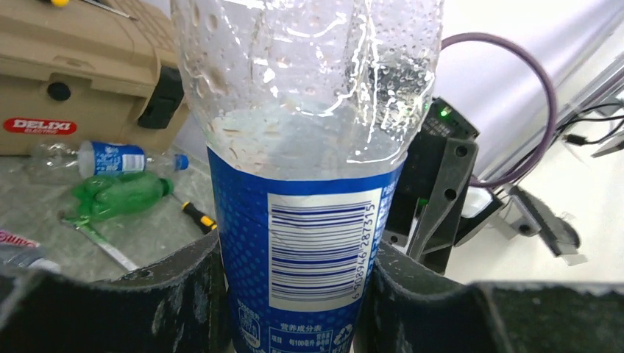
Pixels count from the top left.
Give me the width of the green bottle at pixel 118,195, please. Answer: Around 6cm.
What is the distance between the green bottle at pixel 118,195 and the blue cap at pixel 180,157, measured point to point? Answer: Around 18cm.
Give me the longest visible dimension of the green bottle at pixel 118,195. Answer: Around 15cm.
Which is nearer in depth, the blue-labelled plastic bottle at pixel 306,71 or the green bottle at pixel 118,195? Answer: The blue-labelled plastic bottle.
